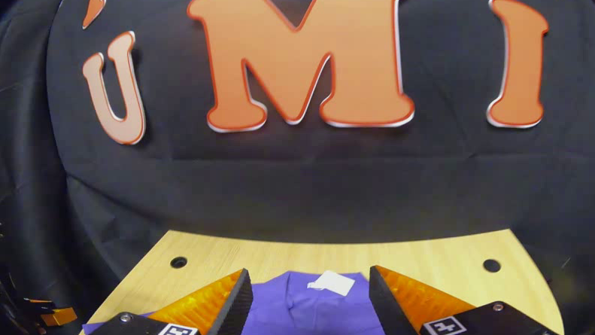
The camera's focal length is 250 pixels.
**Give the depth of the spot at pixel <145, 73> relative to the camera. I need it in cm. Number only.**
39

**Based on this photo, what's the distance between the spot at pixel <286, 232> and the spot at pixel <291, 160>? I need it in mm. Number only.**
257

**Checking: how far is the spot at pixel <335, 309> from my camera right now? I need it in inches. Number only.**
16

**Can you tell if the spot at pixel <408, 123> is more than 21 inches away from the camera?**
no

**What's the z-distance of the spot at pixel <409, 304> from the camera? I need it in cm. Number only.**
9

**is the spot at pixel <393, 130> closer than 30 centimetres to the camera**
no

